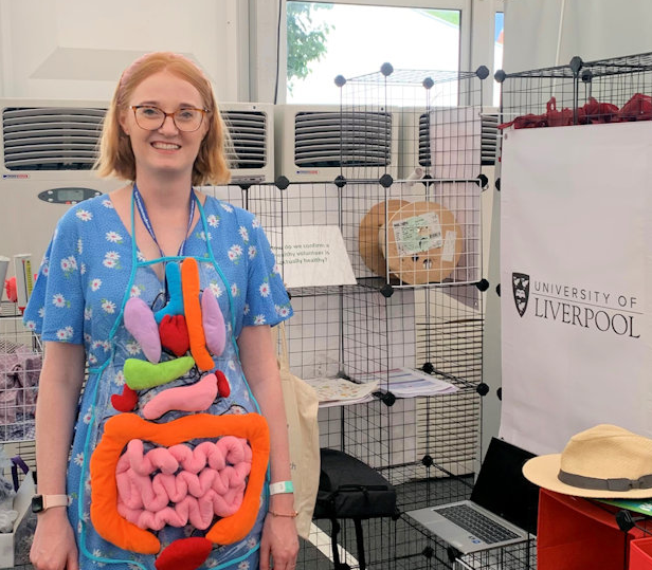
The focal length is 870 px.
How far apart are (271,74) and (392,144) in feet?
2.64

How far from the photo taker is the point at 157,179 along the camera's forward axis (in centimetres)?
151

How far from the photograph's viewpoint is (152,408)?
141cm

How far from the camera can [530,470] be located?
2006 millimetres

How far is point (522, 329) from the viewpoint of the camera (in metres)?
2.51

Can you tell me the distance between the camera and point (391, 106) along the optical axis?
3.61 meters

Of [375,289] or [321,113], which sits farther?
[321,113]

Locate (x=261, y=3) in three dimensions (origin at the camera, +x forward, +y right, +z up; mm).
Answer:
(4133, -305, 1342)

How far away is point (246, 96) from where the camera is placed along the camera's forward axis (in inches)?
166

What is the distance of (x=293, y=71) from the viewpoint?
176 inches

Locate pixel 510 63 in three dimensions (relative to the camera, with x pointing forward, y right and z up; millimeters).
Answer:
(3064, 652, 781)

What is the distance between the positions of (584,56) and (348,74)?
1902mm

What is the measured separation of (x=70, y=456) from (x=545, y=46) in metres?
2.15

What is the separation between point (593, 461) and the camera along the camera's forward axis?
6.09 feet

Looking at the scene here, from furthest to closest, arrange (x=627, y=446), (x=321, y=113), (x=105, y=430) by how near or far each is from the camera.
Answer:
(x=321, y=113), (x=627, y=446), (x=105, y=430)

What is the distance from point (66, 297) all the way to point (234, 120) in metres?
2.23

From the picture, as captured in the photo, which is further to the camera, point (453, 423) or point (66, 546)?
point (453, 423)

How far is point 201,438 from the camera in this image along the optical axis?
1439 millimetres

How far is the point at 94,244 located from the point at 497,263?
5.81ft

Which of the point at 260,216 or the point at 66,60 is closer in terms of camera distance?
the point at 260,216

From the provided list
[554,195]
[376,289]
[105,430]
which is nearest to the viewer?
[105,430]

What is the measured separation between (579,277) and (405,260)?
26.7 inches

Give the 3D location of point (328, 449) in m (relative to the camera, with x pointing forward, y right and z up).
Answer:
(2.89, 0.01, -0.55)
